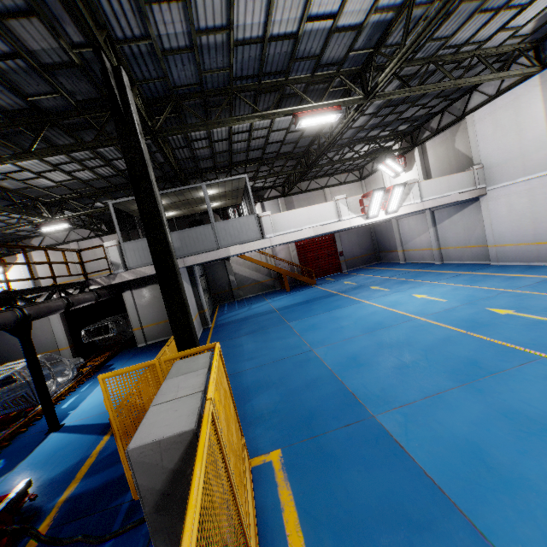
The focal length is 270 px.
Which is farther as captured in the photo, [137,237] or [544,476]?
[137,237]

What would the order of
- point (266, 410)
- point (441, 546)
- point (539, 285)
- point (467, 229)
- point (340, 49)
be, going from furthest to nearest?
point (467, 229) > point (539, 285) > point (340, 49) > point (266, 410) > point (441, 546)

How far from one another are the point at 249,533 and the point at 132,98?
25.4 feet

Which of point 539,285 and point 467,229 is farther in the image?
point 467,229

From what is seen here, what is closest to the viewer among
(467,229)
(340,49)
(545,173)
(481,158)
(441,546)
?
(441,546)

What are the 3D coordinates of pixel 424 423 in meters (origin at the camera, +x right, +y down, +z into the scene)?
(2.65, 2.64, 4.81)

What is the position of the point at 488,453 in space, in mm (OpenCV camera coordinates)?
(3110, 2603, 3957)

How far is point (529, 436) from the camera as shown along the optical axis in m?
4.07

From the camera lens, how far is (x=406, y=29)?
7.49m

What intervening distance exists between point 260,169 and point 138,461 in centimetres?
1870

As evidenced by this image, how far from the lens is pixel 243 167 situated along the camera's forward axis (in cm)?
1766

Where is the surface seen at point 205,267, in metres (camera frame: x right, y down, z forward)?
(-5.99, -0.57, 24.11)

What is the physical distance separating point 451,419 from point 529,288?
8526 millimetres

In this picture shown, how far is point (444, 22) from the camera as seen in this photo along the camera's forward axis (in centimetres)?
839

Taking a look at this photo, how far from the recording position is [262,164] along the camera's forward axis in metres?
17.9

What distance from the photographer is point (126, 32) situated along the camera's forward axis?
6238 millimetres

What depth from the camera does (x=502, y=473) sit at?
3.63m

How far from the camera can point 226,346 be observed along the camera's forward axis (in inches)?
468

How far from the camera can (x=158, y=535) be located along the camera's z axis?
2436mm

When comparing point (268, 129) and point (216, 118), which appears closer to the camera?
point (216, 118)

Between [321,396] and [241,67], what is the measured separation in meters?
9.56

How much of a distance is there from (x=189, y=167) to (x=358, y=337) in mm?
12613

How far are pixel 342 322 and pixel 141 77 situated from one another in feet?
35.0
